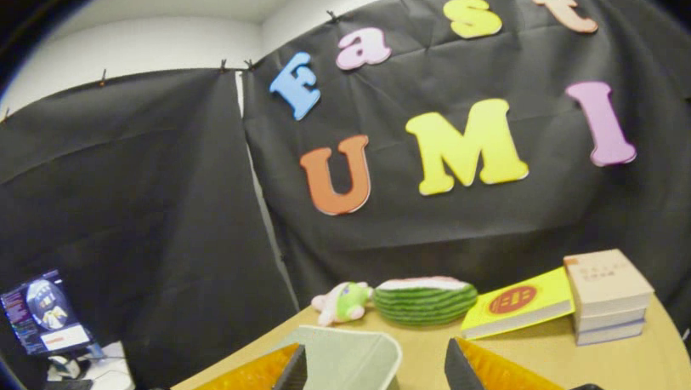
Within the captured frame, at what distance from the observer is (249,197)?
1.289m

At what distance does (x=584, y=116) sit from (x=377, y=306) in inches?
37.08

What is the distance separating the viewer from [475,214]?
82.1cm

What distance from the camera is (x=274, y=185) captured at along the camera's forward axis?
1303 millimetres

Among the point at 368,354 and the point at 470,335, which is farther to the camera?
the point at 470,335

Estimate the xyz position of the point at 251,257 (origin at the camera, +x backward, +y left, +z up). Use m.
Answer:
(-1.194, 0.436, -0.309)

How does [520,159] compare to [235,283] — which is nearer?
[520,159]

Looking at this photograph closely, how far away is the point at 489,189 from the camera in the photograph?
79.7 centimetres

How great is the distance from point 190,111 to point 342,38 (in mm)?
810

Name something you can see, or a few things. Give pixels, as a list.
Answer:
- table (614, 374)

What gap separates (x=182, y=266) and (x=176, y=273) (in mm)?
46

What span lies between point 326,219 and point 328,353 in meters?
0.775

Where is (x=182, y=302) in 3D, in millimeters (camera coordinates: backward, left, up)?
(-940, 701, -468)

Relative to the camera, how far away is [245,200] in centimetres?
127.1

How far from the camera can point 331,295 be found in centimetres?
80.7

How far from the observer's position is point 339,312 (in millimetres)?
757

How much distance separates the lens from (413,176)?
942 millimetres

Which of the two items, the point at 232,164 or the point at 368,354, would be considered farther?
the point at 232,164
